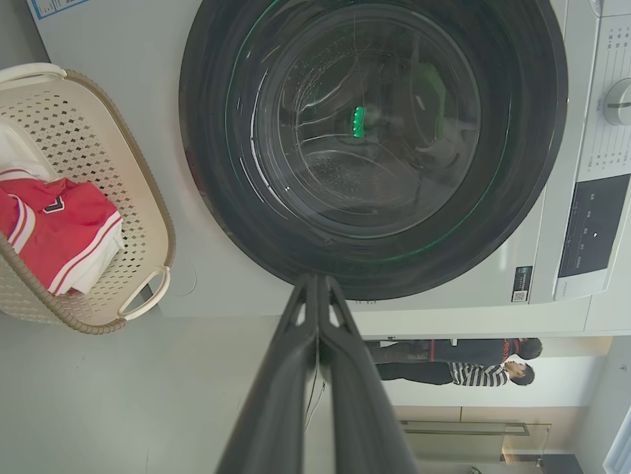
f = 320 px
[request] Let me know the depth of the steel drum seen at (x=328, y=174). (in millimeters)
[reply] approx. 497 mm
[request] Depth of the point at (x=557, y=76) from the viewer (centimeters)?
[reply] approx. 33.6 cm
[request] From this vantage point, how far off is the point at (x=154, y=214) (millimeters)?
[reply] approx. 491 mm
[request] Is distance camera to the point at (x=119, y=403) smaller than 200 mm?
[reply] nope
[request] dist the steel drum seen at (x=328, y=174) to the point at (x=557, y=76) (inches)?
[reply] approx. 11.7 in
